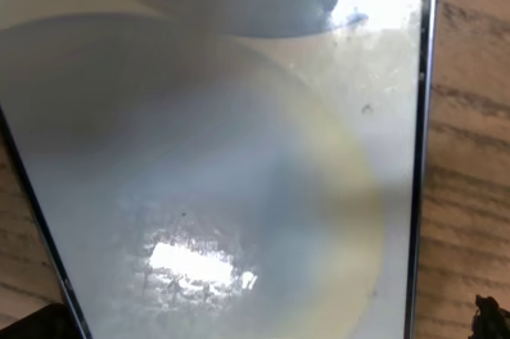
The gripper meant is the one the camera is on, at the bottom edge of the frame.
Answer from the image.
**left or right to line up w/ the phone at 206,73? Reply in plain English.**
The phone at 206,73 is positioned to the gripper's left.

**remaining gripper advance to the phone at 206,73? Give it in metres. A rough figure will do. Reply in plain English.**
Along where the gripper points, the separation between its tips and the phone at 206,73 is 0.01 metres.

